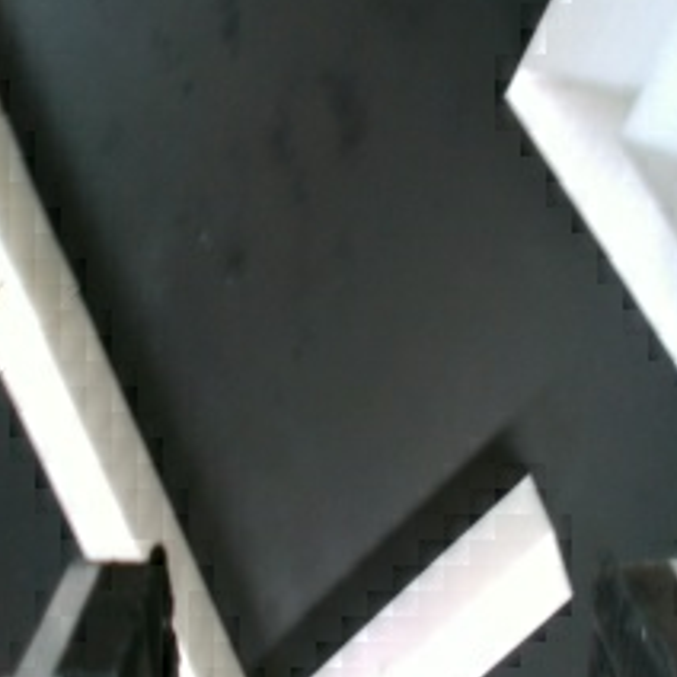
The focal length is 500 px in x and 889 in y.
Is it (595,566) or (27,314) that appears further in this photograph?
(595,566)

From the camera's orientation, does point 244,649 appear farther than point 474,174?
Yes

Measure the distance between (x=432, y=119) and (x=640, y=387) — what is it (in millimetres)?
120

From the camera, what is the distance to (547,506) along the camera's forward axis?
243 mm

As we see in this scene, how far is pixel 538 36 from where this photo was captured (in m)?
0.204

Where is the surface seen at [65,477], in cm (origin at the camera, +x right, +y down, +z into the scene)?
(-11.2, 3.2, 21.0)

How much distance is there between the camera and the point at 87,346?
221 millimetres

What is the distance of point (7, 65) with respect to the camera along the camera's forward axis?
214 millimetres

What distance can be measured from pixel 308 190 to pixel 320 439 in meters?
0.066

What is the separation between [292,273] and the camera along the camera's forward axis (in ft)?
0.741

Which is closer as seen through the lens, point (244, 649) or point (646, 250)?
point (646, 250)

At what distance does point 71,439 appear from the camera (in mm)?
207

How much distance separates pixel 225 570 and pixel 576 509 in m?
0.172

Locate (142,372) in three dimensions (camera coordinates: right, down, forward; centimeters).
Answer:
(-9.1, 0.9, 23.6)

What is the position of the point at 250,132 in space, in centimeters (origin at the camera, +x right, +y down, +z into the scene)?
(-3.8, -5.0, 21.6)

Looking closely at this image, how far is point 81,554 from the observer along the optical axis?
25.2 cm

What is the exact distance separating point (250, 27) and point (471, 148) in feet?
0.318

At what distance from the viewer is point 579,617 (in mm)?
253

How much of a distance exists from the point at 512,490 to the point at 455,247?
0.074 m

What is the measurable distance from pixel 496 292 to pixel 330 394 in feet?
0.262

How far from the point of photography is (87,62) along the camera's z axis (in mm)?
213
